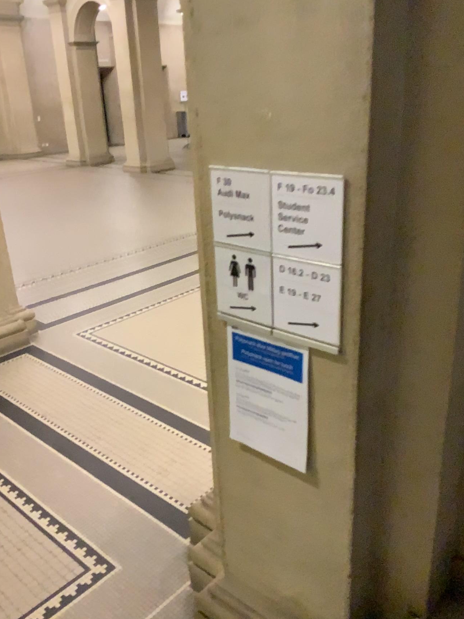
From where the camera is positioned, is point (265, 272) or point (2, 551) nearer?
point (265, 272)

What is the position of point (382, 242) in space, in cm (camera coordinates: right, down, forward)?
(37, -16, 140)

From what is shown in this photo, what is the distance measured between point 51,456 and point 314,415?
2309 mm

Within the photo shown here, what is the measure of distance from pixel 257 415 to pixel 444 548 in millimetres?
717

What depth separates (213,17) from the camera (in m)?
1.42

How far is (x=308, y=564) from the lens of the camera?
1.82m

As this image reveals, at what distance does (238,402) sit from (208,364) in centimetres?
24

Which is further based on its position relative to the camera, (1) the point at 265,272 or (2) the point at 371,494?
(2) the point at 371,494

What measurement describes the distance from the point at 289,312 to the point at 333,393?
0.25 m

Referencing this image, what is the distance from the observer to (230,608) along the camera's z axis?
2143 mm

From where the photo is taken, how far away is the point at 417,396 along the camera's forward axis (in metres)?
1.54

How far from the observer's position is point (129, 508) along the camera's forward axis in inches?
117

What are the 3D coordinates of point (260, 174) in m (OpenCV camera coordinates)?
(0.07, -0.35, 1.47)

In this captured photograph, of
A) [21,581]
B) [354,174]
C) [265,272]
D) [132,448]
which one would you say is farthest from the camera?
[132,448]

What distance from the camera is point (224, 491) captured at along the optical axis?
2018 millimetres

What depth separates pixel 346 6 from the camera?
3.91 ft

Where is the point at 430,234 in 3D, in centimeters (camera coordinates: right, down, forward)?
(48, -18, 137)

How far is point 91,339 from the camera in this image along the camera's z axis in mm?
4902

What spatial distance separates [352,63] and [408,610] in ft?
5.22

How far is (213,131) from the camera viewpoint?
1.54 m

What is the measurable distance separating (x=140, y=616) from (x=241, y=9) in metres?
2.25

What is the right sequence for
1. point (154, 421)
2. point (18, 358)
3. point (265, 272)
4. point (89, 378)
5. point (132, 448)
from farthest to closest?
1. point (18, 358)
2. point (89, 378)
3. point (154, 421)
4. point (132, 448)
5. point (265, 272)

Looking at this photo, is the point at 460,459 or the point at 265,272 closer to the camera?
the point at 265,272
